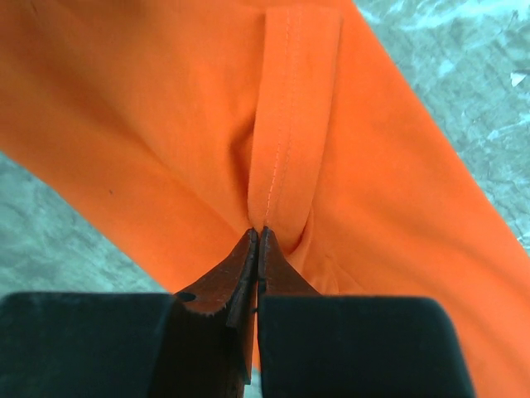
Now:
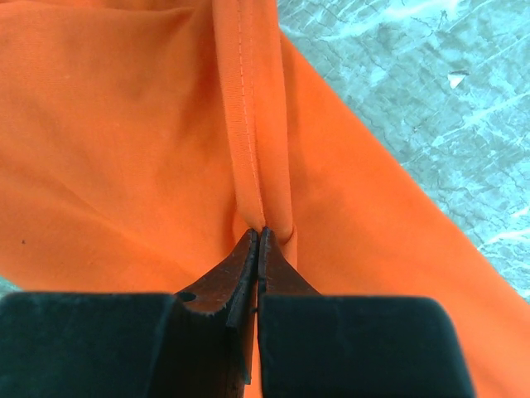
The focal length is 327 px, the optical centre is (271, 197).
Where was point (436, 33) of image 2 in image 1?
[505, 32]
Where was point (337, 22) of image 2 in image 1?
[415, 14]
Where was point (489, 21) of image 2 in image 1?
out of view
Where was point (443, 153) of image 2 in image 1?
[496, 147]
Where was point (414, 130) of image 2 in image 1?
[472, 122]
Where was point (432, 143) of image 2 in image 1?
[487, 136]
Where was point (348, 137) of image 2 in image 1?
[413, 122]
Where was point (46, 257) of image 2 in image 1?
[128, 207]
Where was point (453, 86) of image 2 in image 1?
[514, 84]
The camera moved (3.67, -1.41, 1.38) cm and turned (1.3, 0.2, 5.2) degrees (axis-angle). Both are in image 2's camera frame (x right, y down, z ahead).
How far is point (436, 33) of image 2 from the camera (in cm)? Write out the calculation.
In image 1: (505, 32)
Lens distortion: small
Corrected for the turn = (505, 32) rotated by (-1.3, -0.2, -5.2) degrees = (485, 21)
Shift in x = 485 - 436 = 49 px
Pixels from centre = 485 - 271 = 214 px
Depth = (focal length * move right - pixels from centre * move ahead) / shift = (327 * 3.67 - 214 * 1.38) / 49 = (1200.09 - 295.32) / 49 = 904.77 / 49 = 18.5 cm
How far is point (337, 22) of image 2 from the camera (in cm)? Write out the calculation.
In image 1: (415, 14)
Lens distortion: small
Corrected for the turn = (415, 14) rotated by (-1.3, -0.2, -5.2) degrees = (395, 12)
Shift in x = 395 - 337 = 58 px
Pixels from centre = 395 - 271 = 124 px
Depth = (focal length * move right - pixels from centre * move ahead) / shift = (327 * 3.67 - 124 * 1.38) / 58 = (1200.09 - 171.12) / 58 = 1028.97 / 58 = 17.7 cm
